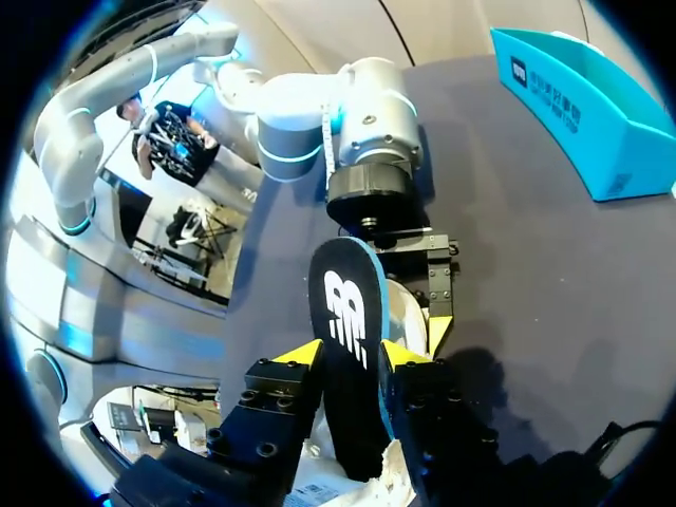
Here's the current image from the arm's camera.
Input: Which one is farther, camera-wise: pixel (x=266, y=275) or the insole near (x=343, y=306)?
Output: pixel (x=266, y=275)
